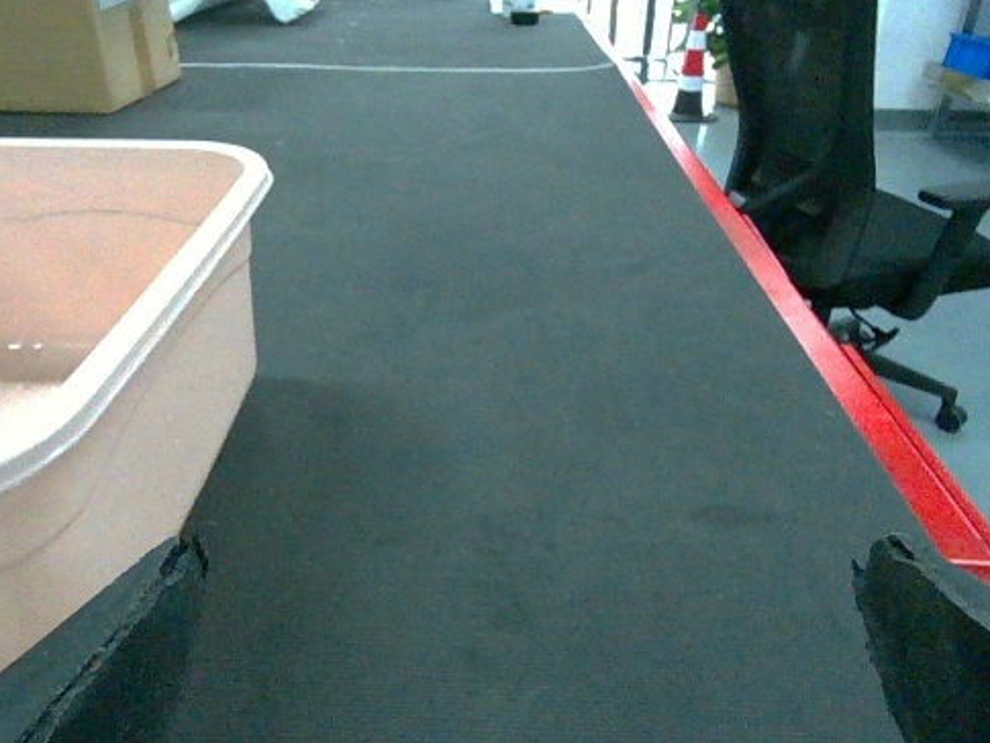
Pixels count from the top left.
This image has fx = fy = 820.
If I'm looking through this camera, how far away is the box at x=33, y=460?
238mm

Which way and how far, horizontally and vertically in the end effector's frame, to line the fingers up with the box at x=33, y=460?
left 133mm, then down 70mm

